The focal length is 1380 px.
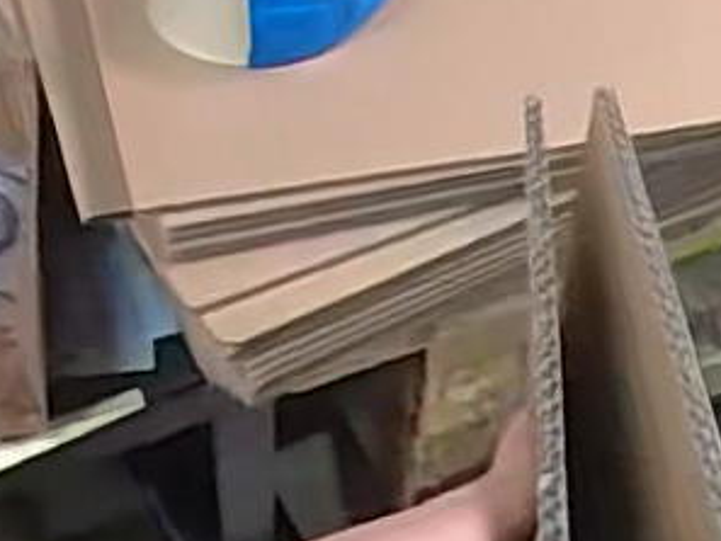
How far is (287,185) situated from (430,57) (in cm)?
13.8

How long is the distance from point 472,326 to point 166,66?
9.32 inches

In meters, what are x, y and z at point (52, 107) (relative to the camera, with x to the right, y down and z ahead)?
(-0.178, -0.094, 0.795)

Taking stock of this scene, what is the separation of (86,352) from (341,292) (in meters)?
0.16

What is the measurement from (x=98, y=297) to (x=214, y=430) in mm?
103

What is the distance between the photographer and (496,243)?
73.1 cm

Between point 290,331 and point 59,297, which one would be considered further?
point 59,297

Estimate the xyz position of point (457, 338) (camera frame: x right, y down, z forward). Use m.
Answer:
(0.059, 0.041, 0.831)

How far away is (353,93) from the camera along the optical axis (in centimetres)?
75.9

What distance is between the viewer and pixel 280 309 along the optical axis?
2.336ft

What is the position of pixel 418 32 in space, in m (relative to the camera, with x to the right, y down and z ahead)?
(0.033, -0.135, 0.776)

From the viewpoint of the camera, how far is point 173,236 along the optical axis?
69.5 centimetres

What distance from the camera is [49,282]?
802 millimetres

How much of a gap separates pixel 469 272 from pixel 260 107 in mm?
146

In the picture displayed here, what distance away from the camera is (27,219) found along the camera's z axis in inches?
32.07

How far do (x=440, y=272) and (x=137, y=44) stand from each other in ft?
0.71

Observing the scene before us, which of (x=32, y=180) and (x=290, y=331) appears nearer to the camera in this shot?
(x=290, y=331)

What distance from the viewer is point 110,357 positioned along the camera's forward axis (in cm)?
77.5

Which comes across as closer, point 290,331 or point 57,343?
point 290,331

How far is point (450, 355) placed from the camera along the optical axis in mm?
851

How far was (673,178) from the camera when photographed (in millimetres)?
806
